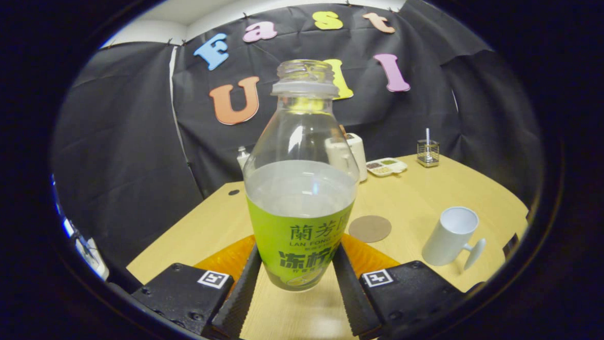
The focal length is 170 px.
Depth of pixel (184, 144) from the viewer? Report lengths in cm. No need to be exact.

79

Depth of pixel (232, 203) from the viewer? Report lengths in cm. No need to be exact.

57

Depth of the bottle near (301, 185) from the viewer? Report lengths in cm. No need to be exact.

7

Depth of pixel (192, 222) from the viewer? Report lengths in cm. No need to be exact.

45

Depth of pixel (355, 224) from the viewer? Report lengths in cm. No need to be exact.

35

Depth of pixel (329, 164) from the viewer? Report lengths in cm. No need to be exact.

8

